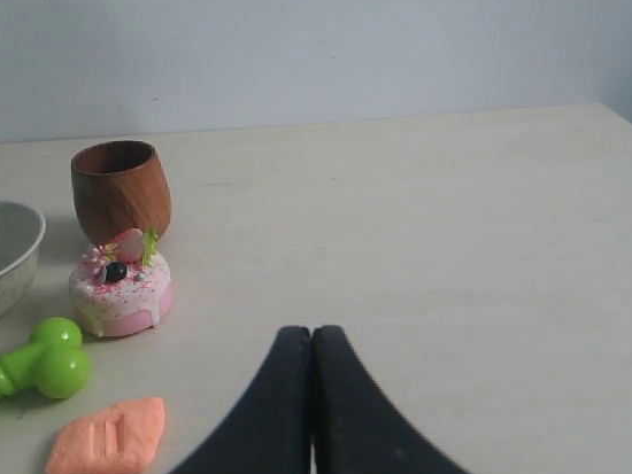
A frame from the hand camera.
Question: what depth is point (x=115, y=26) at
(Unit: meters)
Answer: 0.606 meters

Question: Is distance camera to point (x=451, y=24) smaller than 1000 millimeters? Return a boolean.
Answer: True

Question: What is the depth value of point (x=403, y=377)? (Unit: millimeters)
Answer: 360 millimeters

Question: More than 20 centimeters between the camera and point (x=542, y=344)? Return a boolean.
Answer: True

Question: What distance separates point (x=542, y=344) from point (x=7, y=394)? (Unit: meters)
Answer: 0.335 meters

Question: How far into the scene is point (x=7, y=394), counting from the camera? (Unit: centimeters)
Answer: 34.2 centimeters

